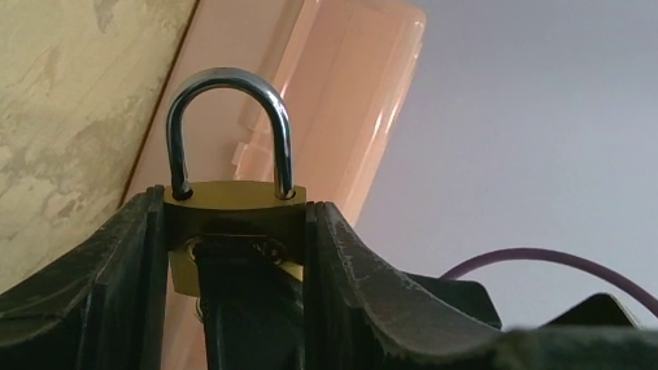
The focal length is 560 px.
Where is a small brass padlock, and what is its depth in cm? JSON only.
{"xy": [227, 207], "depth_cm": 13.3}
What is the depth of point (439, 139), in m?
0.748
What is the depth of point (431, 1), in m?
0.789
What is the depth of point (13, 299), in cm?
8.0
